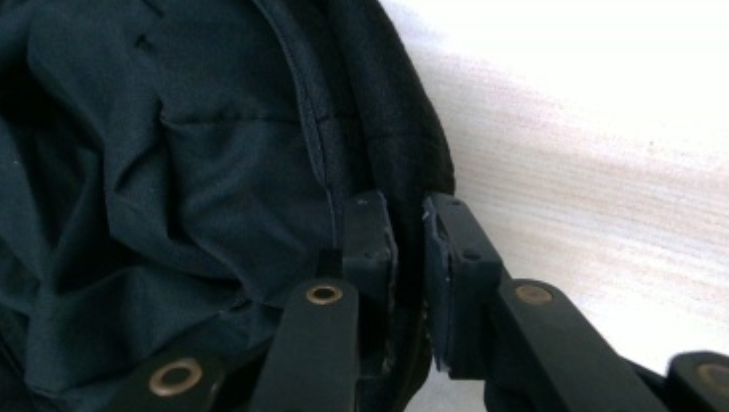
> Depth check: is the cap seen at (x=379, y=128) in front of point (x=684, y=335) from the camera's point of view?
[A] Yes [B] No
[A] Yes
